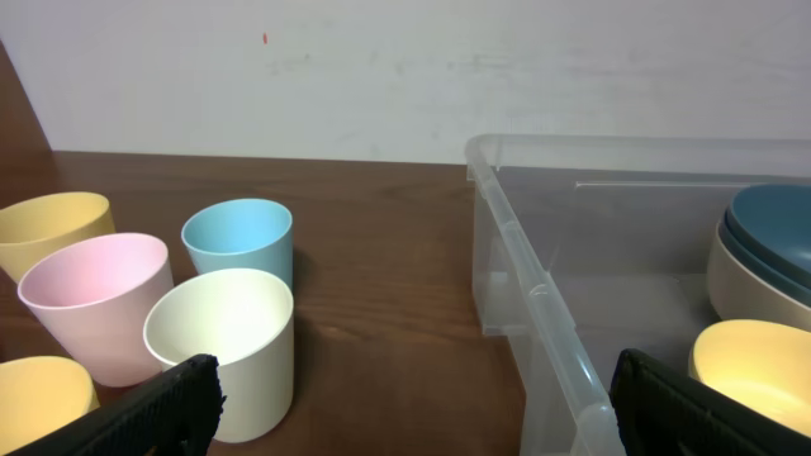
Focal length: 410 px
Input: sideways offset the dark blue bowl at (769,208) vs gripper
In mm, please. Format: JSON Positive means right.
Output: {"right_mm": 292}
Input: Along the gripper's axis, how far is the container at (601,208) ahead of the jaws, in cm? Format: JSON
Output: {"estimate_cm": 25.6}
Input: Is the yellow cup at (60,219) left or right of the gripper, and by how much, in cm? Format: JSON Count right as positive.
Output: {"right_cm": -27.9}
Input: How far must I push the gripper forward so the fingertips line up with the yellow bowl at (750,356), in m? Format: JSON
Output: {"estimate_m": 0.124}
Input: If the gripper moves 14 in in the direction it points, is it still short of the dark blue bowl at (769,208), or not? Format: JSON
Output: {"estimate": false}
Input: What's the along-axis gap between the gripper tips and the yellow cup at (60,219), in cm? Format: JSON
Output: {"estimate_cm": 22.5}
